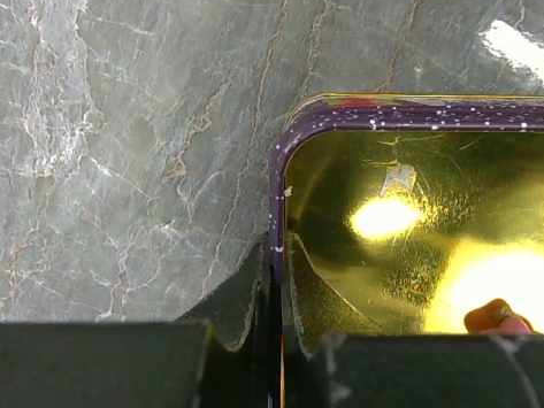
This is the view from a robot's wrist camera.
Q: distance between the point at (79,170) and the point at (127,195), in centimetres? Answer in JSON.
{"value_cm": 2.5}
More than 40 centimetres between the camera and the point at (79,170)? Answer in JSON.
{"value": false}
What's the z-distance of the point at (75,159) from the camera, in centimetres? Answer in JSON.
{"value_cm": 20.5}
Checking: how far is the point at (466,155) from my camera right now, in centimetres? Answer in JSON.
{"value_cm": 14.2}
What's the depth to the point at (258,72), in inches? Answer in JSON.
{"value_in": 7.0}
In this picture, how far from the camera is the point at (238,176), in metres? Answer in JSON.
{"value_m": 0.190}
